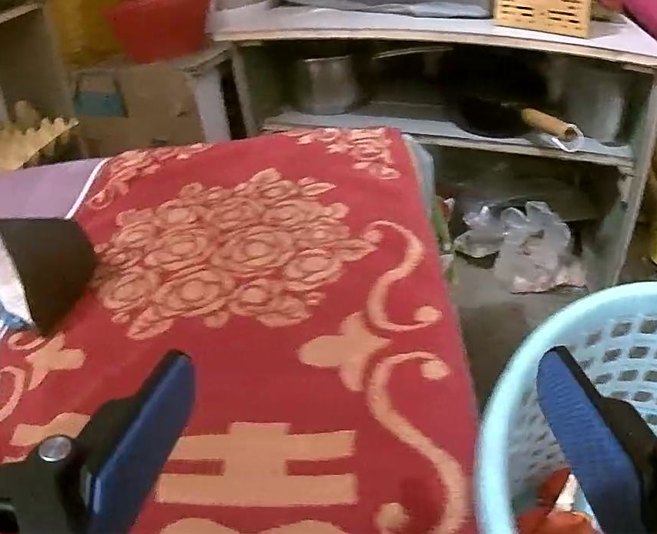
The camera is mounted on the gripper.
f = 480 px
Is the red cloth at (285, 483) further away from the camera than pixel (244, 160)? No
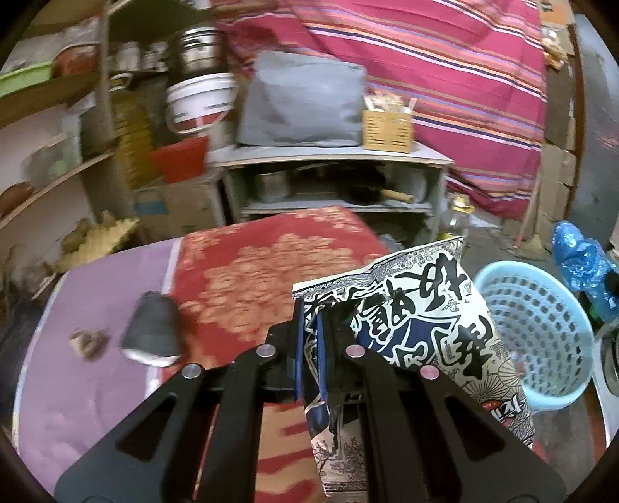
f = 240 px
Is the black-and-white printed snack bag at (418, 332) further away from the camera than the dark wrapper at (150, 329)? No
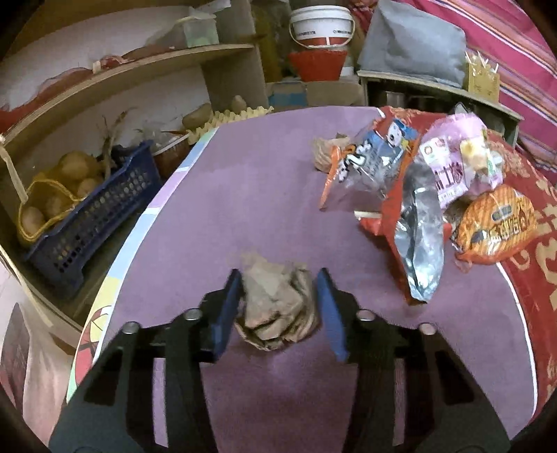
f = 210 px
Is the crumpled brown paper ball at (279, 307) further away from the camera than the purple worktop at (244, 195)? No
